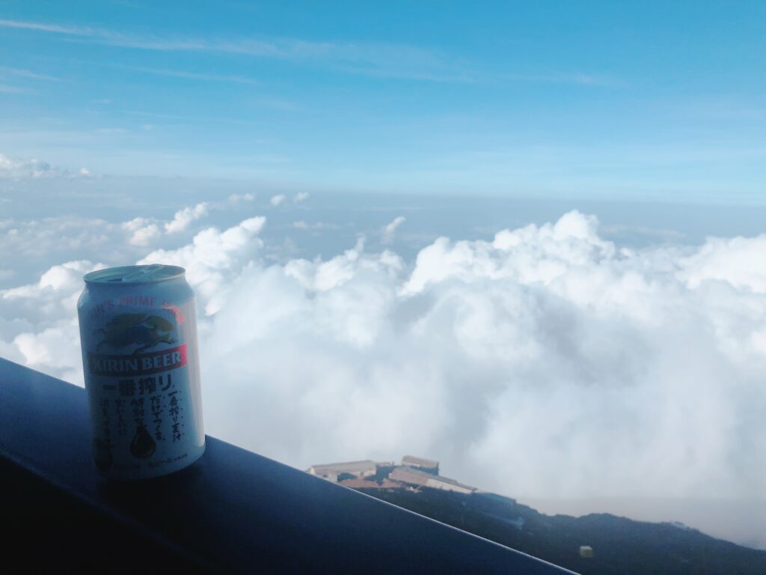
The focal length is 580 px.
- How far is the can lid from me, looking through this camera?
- ~13.5 inches
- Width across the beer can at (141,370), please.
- ~2.5 inches
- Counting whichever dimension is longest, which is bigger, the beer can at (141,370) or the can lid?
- the beer can
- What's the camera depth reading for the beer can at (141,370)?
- ~12.4 inches
